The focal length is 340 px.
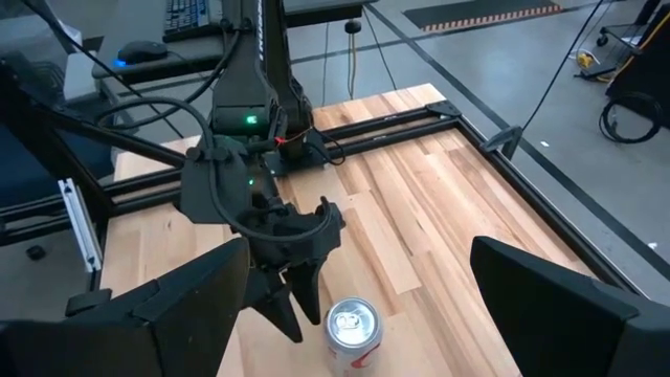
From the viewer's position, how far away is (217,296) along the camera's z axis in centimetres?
8.2

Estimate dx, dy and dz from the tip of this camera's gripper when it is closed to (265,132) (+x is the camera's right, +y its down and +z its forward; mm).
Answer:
(-79, -79, 242)

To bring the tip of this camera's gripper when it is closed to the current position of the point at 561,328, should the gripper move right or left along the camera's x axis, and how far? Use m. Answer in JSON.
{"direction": "right", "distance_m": 0.037}

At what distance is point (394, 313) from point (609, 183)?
1906mm

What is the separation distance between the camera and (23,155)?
118.6 cm

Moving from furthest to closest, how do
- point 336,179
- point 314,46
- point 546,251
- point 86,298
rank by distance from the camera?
1. point 314,46
2. point 336,179
3. point 546,251
4. point 86,298

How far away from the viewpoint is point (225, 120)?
35.0cm

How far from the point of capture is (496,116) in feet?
7.319

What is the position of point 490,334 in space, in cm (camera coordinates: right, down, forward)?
(21.5, 19.4, 45.6)

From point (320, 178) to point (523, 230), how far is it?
0.368 m

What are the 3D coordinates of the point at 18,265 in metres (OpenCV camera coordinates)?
(-1.419, 0.337, 1.522)

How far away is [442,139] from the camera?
72.8 cm

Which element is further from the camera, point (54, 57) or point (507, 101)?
point (507, 101)

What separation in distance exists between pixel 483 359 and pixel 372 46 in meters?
2.899

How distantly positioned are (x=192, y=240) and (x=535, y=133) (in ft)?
7.082

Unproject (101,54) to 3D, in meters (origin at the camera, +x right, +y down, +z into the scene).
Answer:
(-0.646, -0.381, 0.941)

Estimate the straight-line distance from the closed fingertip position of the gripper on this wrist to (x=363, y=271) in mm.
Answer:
432

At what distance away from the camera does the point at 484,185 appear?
0.636 meters

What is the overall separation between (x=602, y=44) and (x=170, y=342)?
3710 millimetres

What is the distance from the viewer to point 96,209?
58.9 cm

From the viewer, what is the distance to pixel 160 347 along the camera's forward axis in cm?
6.1

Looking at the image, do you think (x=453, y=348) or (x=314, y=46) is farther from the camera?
(x=314, y=46)

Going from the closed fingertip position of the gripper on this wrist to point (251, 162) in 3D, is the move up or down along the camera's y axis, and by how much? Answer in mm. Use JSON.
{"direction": "up", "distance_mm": 45}

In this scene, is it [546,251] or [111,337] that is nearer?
[111,337]

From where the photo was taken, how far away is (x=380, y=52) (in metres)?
2.834

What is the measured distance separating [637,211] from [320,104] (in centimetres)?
183.1

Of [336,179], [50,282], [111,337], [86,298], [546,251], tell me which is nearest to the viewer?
[111,337]
